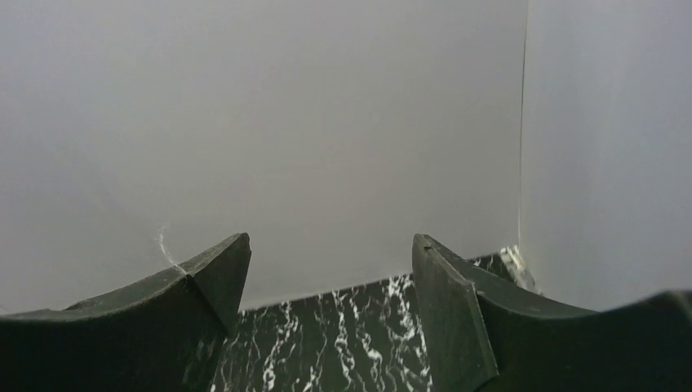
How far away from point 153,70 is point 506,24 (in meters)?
0.55

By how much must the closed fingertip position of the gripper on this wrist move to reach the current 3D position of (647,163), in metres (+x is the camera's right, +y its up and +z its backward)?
(0.323, 0.055, -0.217)

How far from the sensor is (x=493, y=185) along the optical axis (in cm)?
71.1

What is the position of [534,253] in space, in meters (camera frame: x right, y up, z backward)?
(0.383, -0.110, -0.718)

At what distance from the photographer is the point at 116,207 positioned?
69.0 cm

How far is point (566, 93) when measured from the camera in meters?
0.48

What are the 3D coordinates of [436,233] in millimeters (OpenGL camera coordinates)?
(197, -73, -771)

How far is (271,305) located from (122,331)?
2.729 ft

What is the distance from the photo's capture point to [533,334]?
0.180 feet

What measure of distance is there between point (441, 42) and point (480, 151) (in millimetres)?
219

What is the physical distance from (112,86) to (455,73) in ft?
1.81

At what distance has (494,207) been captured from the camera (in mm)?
742

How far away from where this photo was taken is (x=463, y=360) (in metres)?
0.09

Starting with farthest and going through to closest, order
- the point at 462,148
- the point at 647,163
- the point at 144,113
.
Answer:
1. the point at 462,148
2. the point at 144,113
3. the point at 647,163

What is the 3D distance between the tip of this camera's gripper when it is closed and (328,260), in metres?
0.67

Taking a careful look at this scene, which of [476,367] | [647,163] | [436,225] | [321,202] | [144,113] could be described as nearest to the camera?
[476,367]

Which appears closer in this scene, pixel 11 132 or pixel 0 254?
pixel 11 132

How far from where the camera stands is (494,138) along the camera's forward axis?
2.133ft

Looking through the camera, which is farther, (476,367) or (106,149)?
(106,149)

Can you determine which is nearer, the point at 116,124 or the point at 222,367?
the point at 116,124

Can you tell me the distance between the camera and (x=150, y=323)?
74 millimetres

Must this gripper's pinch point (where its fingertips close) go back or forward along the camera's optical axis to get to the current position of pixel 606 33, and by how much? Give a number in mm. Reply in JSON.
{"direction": "forward", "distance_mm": 237}

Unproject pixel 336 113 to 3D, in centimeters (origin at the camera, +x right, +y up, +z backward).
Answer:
(-1.7, 14.7, -60.4)

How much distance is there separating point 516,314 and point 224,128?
2.021 feet

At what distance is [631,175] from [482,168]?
0.30m

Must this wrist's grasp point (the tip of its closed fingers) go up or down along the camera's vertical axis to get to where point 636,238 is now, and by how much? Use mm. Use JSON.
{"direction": "down", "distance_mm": 28}

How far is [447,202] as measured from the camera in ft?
2.39
